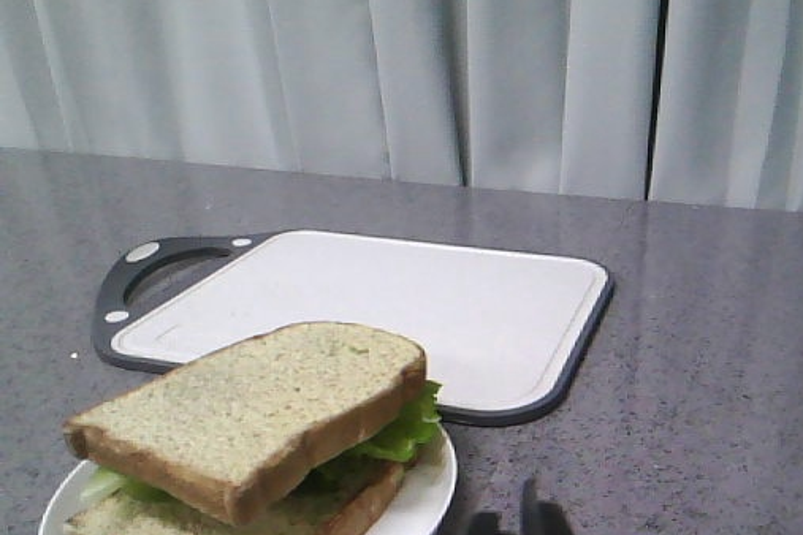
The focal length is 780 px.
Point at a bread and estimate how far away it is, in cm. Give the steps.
Pixel: (227, 429)
Endpoints: (140, 479), (420, 349)
Apparent size = sqrt((420 - 140)^2 + (479 - 349)^2) = 309 px
Actual size: about 13.6 cm
Distance = focal length * actual size / apparent size = 780 * 13.6 / 309 = 34.3 cm
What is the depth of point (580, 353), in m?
0.50
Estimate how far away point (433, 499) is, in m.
0.37
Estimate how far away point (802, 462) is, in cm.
40.8
